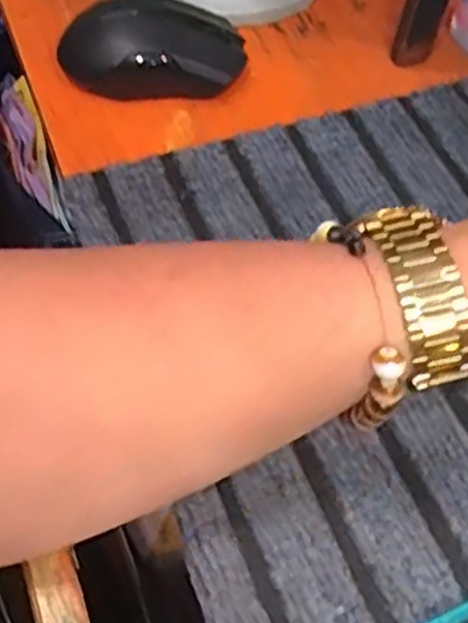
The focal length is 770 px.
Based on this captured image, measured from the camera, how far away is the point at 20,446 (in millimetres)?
240

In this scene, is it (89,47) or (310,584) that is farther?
(89,47)

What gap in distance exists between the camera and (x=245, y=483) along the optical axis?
30.8cm

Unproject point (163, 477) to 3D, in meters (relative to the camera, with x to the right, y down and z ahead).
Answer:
(-0.023, 0.054, 0.259)

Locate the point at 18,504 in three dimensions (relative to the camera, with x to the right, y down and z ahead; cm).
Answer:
(-6.8, 6.1, 24.9)

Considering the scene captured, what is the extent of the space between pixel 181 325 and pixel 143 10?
22.6 cm

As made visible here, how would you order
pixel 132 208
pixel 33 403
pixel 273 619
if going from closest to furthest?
pixel 33 403 < pixel 273 619 < pixel 132 208

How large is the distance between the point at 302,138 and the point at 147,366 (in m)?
0.208

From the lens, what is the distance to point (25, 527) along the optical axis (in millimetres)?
256

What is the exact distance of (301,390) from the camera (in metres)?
0.247

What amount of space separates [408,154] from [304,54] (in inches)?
3.89

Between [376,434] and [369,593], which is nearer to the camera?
[369,593]

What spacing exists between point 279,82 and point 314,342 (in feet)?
0.774

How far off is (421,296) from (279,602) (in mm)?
124

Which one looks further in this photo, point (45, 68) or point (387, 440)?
point (45, 68)

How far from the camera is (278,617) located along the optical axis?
0.285 m

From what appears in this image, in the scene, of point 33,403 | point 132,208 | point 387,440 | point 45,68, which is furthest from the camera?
point 45,68

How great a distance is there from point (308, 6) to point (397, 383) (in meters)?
0.308

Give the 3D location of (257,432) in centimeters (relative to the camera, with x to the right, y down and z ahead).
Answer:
(0.8, 3.9, 25.7)

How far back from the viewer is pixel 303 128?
0.408m

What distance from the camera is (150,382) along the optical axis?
238 mm

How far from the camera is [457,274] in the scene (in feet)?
0.816

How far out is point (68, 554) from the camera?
0.958 feet
